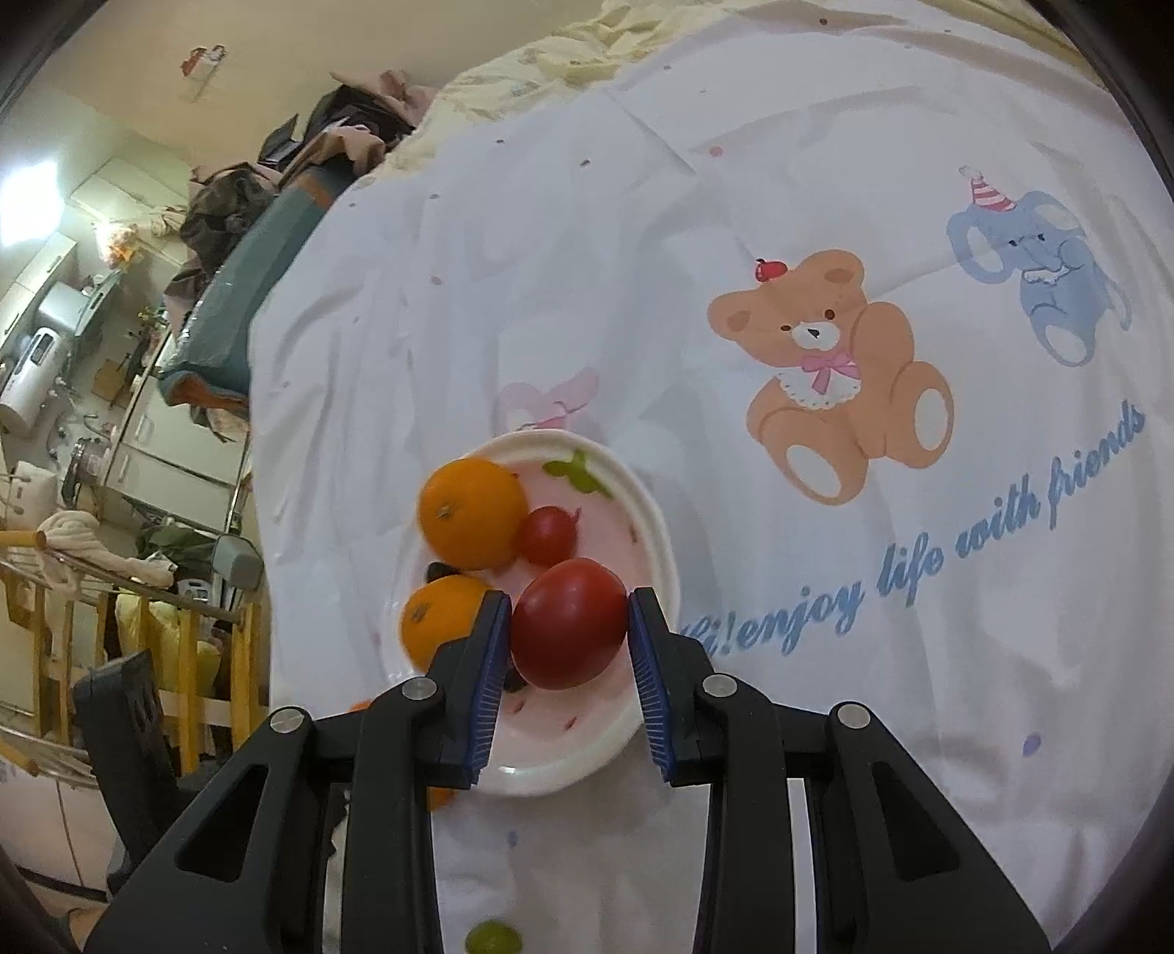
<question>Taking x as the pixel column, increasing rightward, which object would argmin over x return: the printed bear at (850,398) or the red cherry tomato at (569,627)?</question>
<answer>The red cherry tomato</answer>
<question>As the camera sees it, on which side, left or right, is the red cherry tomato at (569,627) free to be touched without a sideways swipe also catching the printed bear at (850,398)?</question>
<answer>Left</answer>
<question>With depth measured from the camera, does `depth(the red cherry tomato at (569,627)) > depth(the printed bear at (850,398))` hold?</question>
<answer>No</answer>
